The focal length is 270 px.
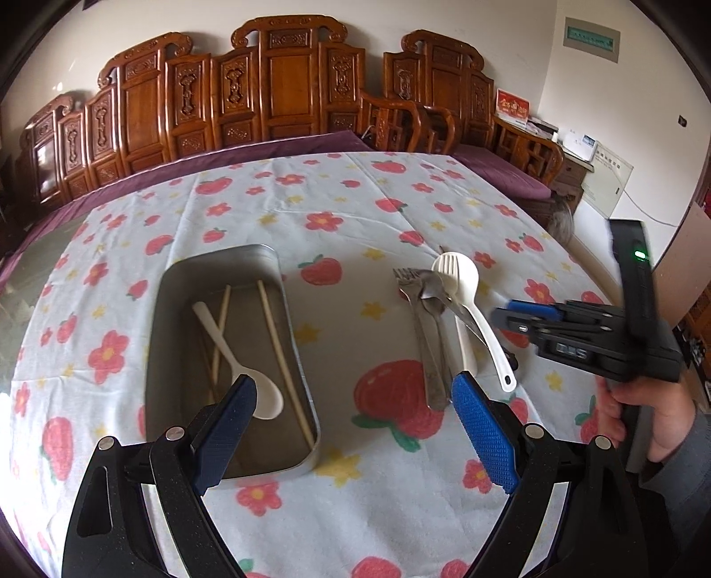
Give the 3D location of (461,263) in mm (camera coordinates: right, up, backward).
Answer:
(128, 46, -309)

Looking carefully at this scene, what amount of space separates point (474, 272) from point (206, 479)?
1.026 feet

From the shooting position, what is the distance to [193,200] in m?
0.42

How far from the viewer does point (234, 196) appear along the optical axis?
0.43m

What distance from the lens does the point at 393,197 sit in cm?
45.9

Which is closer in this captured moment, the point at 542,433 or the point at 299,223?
the point at 542,433

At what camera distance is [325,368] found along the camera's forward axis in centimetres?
23.7

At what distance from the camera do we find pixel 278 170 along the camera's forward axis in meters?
0.52

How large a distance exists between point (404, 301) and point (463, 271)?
0.278ft

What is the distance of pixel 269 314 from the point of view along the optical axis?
26.4 centimetres

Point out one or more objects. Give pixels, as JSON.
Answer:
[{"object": "metal tray", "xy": [289, 344]}]

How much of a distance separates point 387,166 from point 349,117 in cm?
75.7

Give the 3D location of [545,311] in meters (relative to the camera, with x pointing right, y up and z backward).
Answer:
(0.177, -0.008, -0.210)

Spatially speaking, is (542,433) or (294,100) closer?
(542,433)

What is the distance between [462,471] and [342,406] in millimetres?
117

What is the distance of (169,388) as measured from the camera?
0.597 ft

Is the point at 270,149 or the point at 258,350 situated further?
the point at 270,149

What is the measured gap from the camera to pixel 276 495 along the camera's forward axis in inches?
6.31
